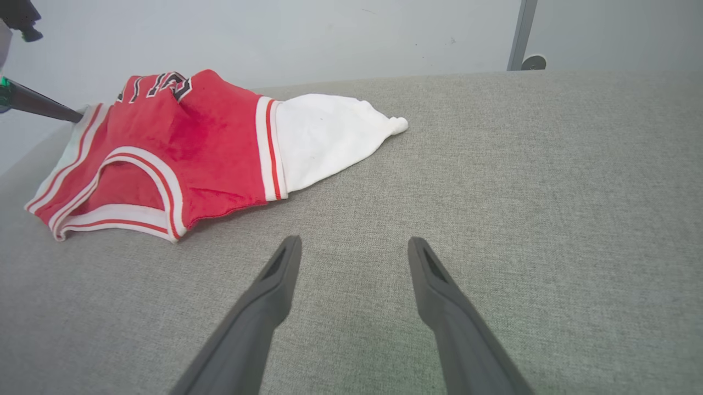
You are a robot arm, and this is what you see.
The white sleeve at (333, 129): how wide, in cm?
10 centimetres
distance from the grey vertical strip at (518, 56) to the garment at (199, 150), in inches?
23 inches
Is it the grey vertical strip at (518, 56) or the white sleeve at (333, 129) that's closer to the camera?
The white sleeve
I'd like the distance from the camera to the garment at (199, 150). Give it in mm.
239 millimetres
